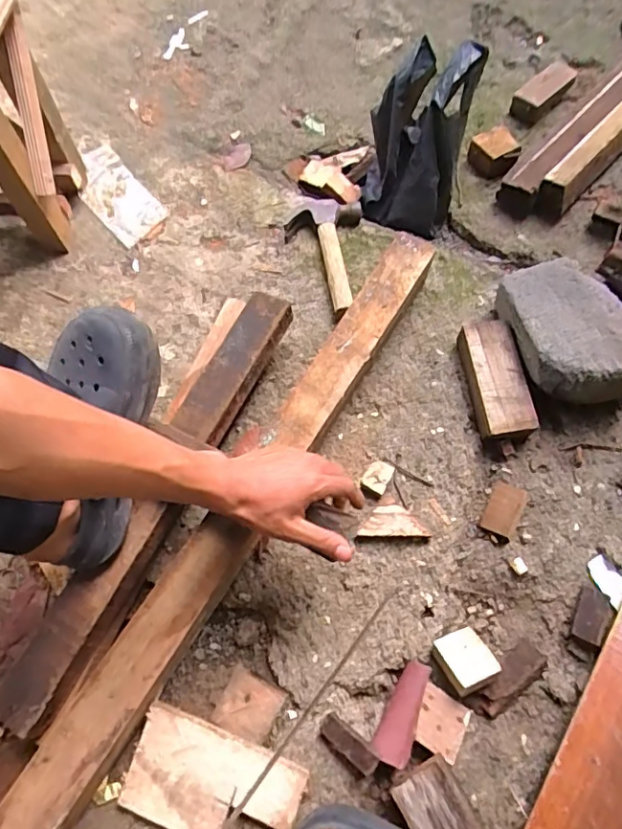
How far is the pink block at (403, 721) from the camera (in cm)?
56.2
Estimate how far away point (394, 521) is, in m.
0.637
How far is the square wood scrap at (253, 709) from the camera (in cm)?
57.0
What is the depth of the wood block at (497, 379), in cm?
70.6
